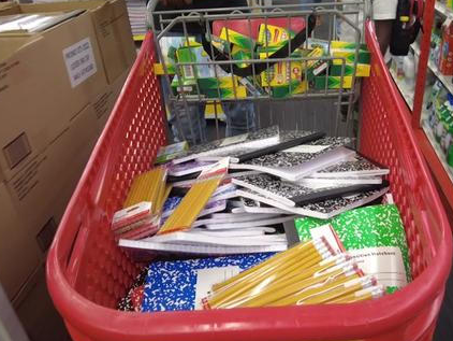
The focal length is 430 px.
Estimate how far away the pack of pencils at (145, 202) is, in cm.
96.5
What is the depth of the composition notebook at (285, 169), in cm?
118.3
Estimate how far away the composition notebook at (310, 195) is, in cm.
106.7
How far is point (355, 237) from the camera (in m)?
0.891
